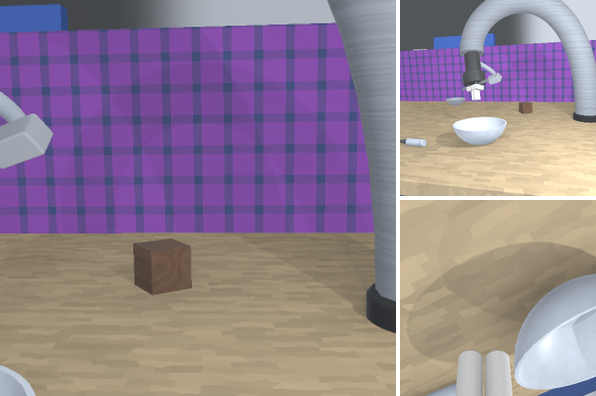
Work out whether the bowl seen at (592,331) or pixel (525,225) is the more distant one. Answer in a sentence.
Given the bowl seen at (592,331) and pixel (525,225), the farther one from the lens is the bowl seen at (592,331).
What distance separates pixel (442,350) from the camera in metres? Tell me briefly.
The camera is separated from pixel (442,350) by 0.260 m.
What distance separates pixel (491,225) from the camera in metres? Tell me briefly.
Pixel (491,225) is at a depth of 0.169 m.
